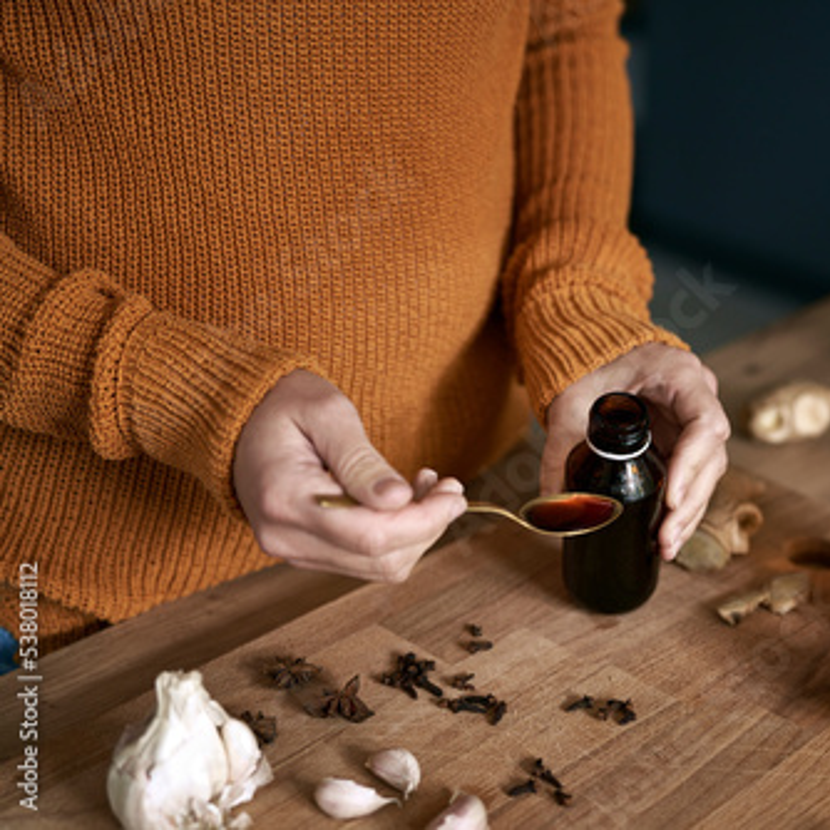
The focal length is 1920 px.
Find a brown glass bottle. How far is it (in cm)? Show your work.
Pixel: (639, 493)
Endpoints: (612, 612), (622, 393)
Apparent size = √((622 - 612)² + (612 - 393)²) = 219 px
Real size ≈ 10.1 cm
Distance = focal length × real size / apparent size = 1920 × 10.1 / 219 = 88.5 cm
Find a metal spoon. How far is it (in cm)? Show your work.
Pixel: (535, 513)
Endpoints: (316, 503), (617, 515)
Apparent size = √((617 - 316)² + (515 - 503)²) = 301 px
Real size ≈ 14.0 cm
Distance = focal length × real size / apparent size = 1920 × 14.0 / 301 = 89.3 cm
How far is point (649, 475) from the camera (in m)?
0.889
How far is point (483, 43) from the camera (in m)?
0.949
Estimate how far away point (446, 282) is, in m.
0.978
